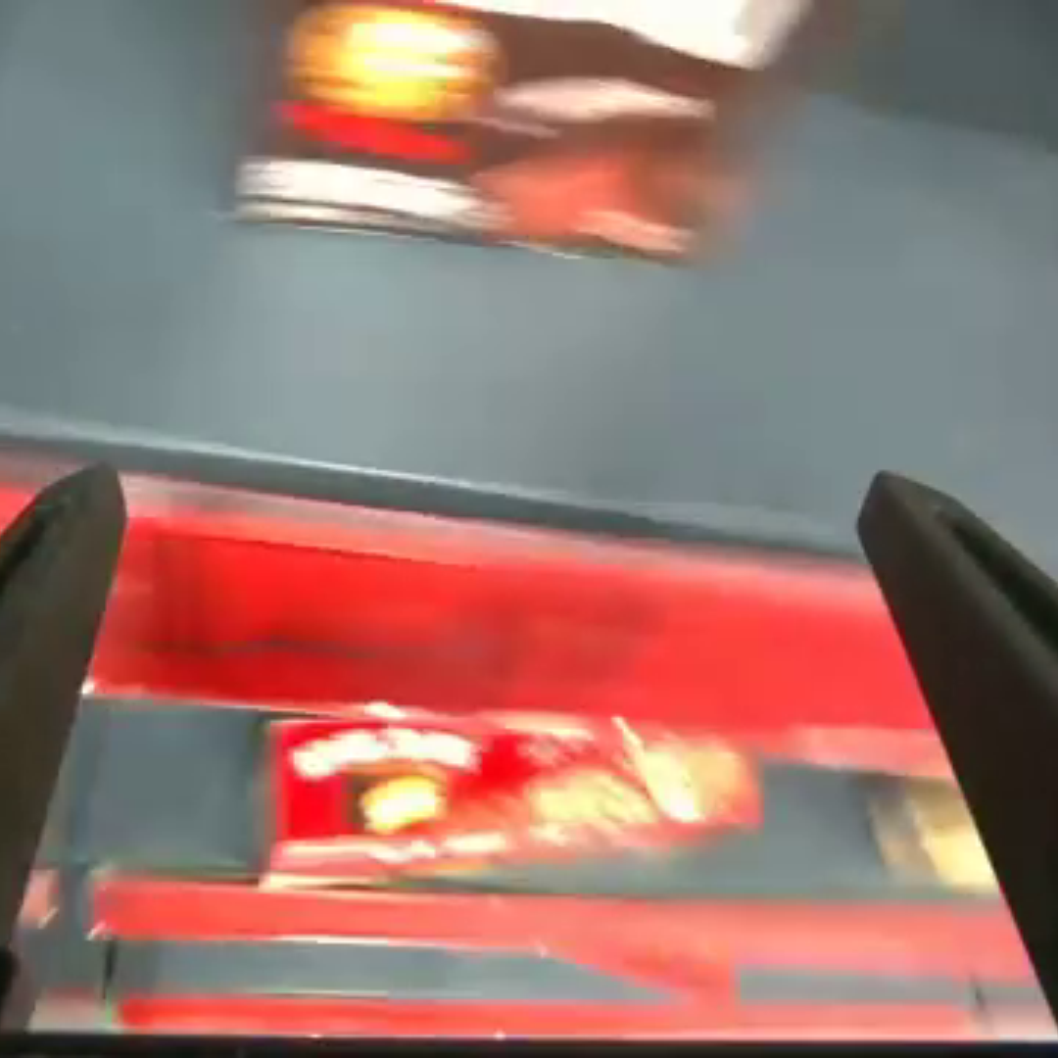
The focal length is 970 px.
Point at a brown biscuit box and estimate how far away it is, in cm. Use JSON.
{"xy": [471, 119], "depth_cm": 17.1}
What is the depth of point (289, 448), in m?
0.165
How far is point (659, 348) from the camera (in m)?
0.198
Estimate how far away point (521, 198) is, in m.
0.189
